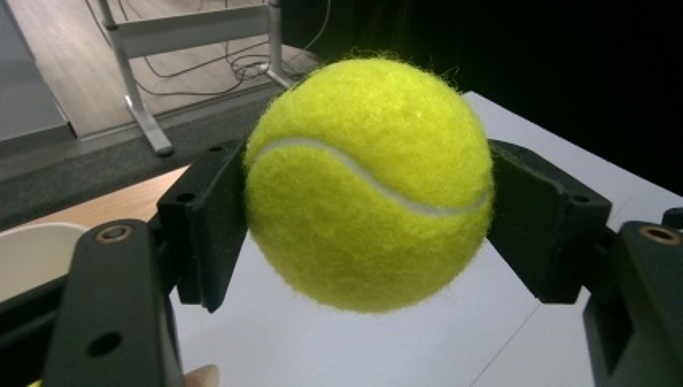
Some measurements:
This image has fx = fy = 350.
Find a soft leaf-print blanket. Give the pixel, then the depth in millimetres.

soft leaf-print blanket not found

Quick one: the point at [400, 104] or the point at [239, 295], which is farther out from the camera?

the point at [239, 295]

